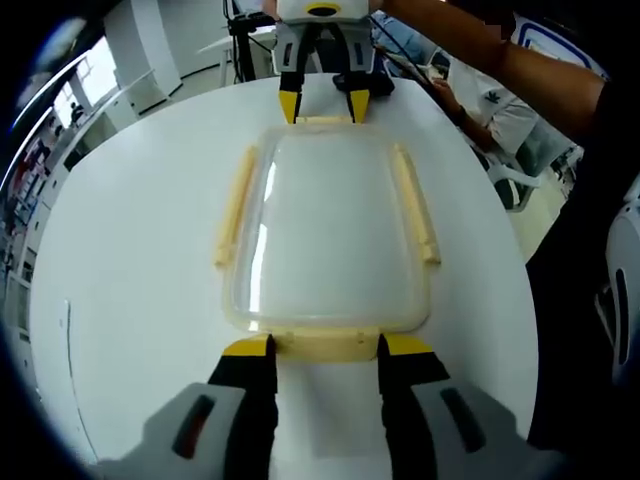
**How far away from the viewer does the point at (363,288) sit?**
5.3 in

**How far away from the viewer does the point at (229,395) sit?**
2.0 in

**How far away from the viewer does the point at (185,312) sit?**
5.0 in

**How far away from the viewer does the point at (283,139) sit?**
8.1 in

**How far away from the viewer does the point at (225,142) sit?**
8.3 in

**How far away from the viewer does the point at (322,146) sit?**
7.9 in

